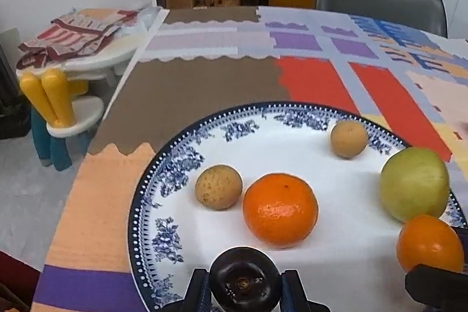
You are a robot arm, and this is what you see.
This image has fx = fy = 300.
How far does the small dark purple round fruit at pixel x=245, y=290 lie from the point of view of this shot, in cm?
10.7 centimetres
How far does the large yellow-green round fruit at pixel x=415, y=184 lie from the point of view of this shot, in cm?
15.2 centimetres
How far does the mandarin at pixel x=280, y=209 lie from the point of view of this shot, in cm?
14.6 centimetres
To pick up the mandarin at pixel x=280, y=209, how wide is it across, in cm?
3.8 centimetres
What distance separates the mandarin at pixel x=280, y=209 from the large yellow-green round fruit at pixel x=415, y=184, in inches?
3.2 inches
